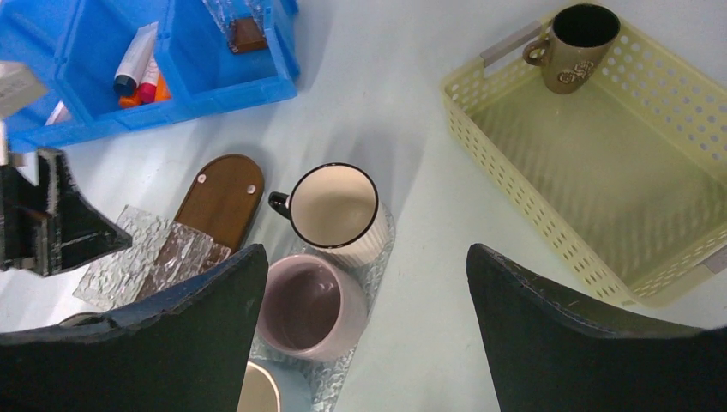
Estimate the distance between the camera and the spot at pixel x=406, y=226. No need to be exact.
436 mm
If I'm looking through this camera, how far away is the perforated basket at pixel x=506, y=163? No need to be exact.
354 mm
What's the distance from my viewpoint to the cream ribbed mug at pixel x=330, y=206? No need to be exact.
413 mm
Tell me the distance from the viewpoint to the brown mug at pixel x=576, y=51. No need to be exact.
387 mm
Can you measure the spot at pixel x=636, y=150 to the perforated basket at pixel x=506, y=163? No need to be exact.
186 mm
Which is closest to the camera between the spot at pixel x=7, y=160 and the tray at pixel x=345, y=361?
the spot at pixel x=7, y=160
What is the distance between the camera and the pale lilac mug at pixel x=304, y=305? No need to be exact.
404 mm
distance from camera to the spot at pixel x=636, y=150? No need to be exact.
417 mm
